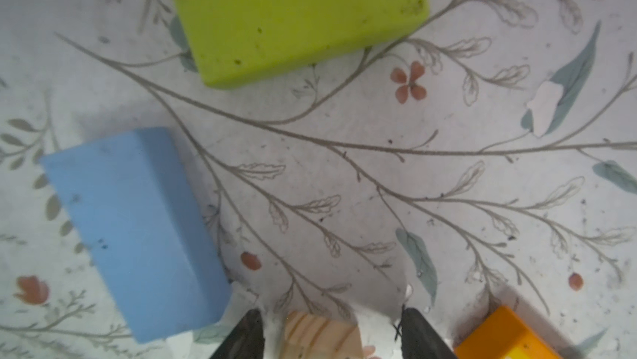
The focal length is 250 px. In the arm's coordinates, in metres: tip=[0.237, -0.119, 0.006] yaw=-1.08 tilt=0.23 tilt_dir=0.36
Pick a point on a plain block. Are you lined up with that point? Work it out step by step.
Plain block: pixel (319, 354)
Going straight down, the gripper lands at: (333, 325)
Error right in the picture ≈ -0.004 m
Error up in the picture ≈ 0.000 m
Picture right, in the arm's axes = (cos(yaw), sin(yaw)) = (cos(-1.08), sin(-1.08)) = (0.471, -0.882)
Picture up, in the arm's axes = (-sin(yaw), cos(yaw)) = (0.882, 0.471)
Move = error right × picture right + error up × picture up = -0.004 × (0.471, -0.882) + 0.000 × (0.882, 0.471) = (-0.002, 0.004) m
New position = tip + move = (0.237, -0.119) + (-0.002, 0.004) = (0.235, -0.115) m
Distance to move = √((-0.002)² + 0.004²) = 0.004 m
Lined up (within 0.02 m)? 0.004 < 0.02, so yes
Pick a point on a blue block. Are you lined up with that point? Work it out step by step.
Blue block: pixel (133, 230)
Going straight down, the gripper lands at: (333, 325)
Error right in the picture ≈ -0.059 m
Error up in the picture ≈ 0.041 m
Picture right, in the arm's axes = (cos(yaw), sin(yaw)) = (cos(-1.08), sin(-1.08)) = (0.471, -0.882)
Picture up, in the arm's axes = (-sin(yaw), cos(yaw)) = (0.882, 0.471)
Move = error right × picture right + error up × picture up = -0.059 × (0.471, -0.882) + 0.041 × (0.882, 0.471) = (0.008, 0.071) m
New position = tip + move = (0.237, -0.119) + (0.008, 0.071) = (0.245, -0.048) m
Distance to move = √(0.008² + 0.071²) = 0.071 m
Lined up (within 0.02 m)? 0.071 ≥ 0.02, so no
